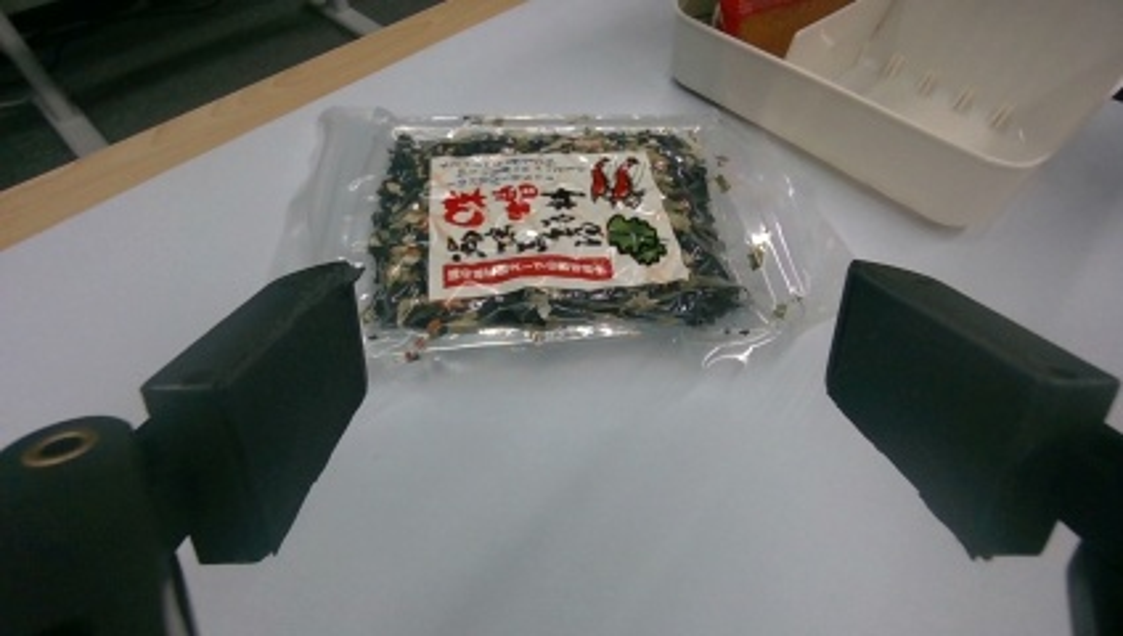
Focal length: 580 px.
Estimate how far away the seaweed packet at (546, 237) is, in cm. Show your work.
Actual span: about 26.9 cm
Opposite edges: (289, 232), (827, 244)
Apparent span = sqrt((827 - 289)^2 + (244 - 232)^2) = 538 px
Distance from the camera = focal length * actual span / apparent span = 580 * 26.9 / 538 = 29.0 cm
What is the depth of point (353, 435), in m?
0.23
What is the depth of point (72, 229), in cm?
28.7
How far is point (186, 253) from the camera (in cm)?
28.1
